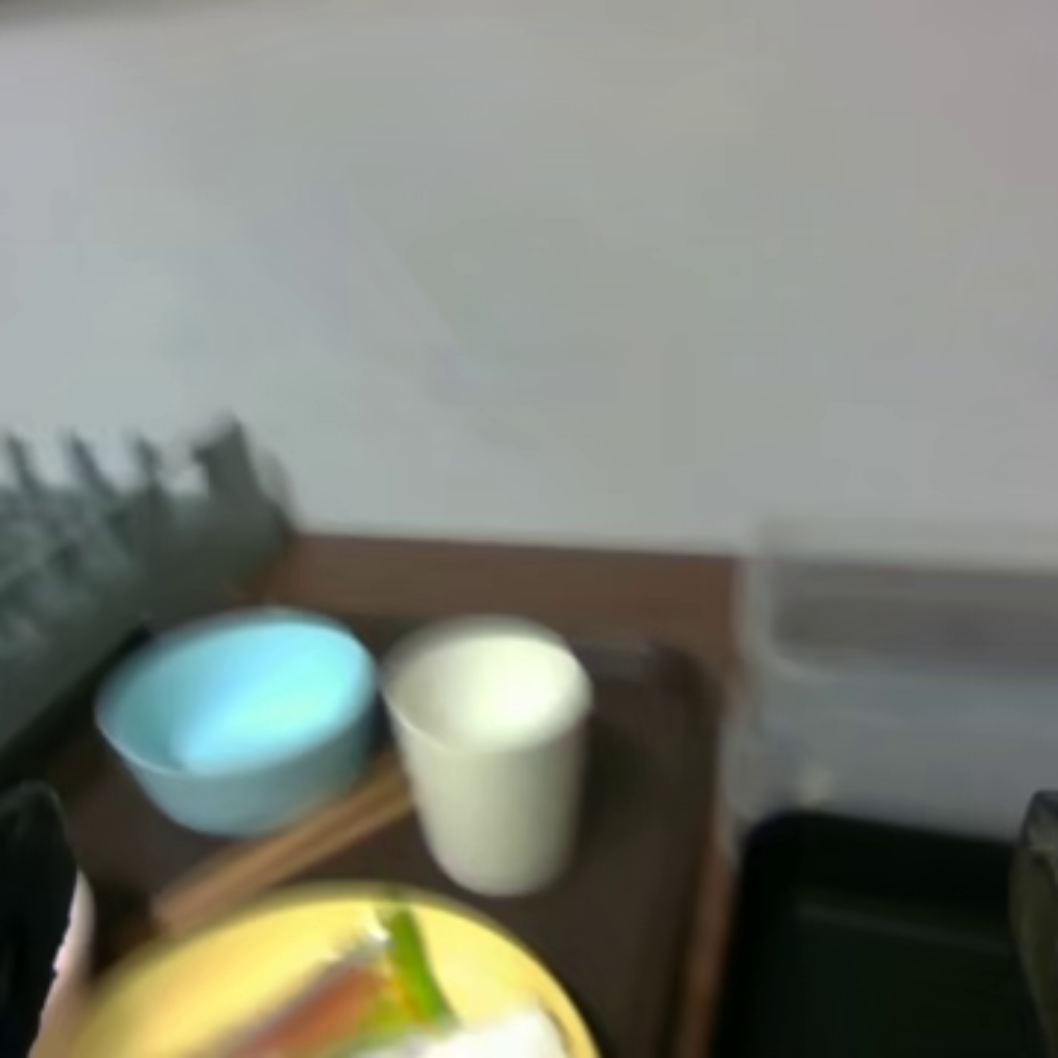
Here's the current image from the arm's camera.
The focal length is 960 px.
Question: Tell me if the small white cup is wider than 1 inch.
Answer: yes

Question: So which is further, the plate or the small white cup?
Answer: small white cup

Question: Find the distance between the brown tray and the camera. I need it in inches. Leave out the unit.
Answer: 14.3

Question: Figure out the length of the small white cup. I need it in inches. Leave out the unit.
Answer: 4.3

